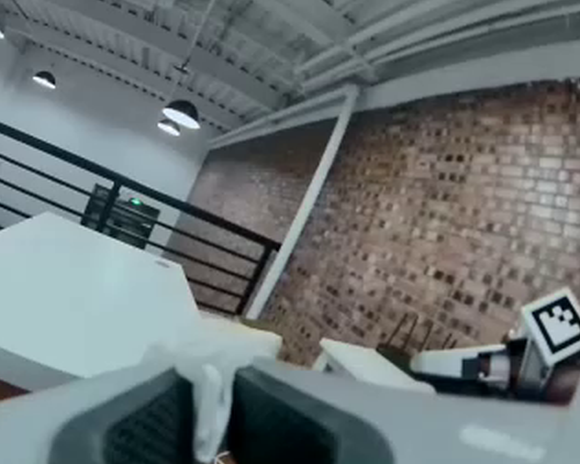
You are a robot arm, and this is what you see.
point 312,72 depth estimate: 108 in
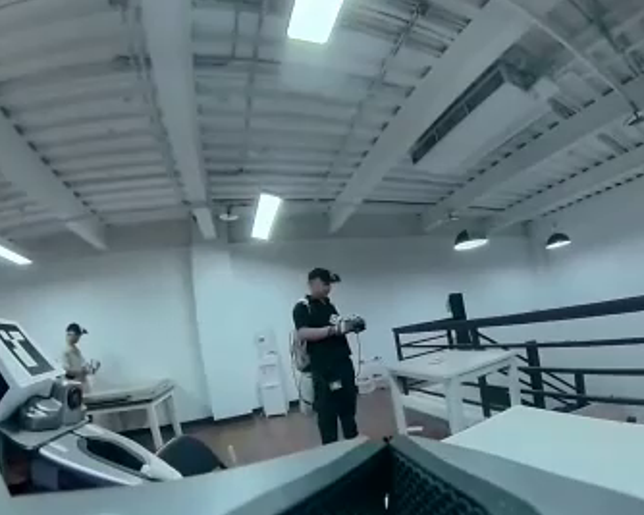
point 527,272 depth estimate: 201 in
